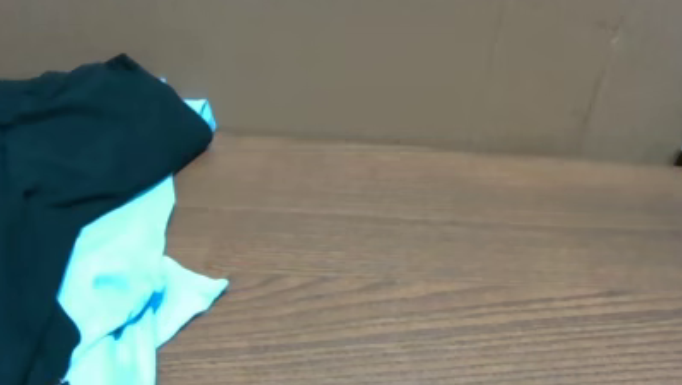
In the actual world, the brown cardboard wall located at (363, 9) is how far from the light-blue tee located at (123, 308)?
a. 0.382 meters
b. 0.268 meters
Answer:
a
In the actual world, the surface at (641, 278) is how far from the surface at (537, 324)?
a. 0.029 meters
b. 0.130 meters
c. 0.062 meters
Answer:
b
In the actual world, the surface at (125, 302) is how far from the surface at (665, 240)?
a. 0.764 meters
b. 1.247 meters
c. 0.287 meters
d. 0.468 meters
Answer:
d
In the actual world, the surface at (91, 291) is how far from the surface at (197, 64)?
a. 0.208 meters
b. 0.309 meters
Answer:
b
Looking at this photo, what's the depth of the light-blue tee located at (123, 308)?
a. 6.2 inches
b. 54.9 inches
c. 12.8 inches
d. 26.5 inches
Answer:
c
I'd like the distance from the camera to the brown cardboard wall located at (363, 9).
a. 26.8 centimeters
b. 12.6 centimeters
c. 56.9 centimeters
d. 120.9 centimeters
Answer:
c
